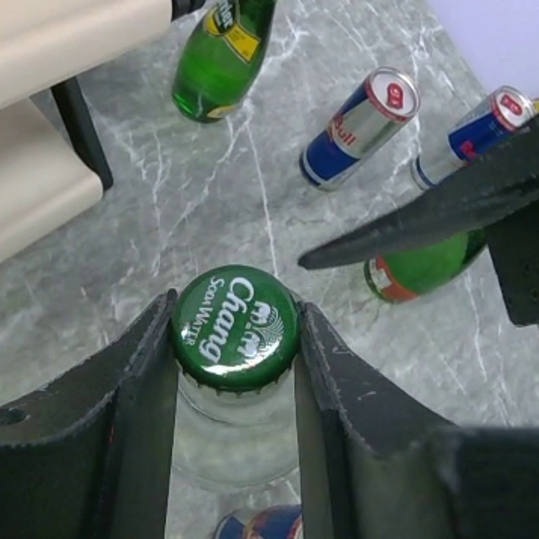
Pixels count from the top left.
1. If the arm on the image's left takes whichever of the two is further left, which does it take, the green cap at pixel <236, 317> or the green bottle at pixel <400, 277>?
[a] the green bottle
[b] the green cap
b
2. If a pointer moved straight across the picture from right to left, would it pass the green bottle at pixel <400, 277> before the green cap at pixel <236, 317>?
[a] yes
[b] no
a
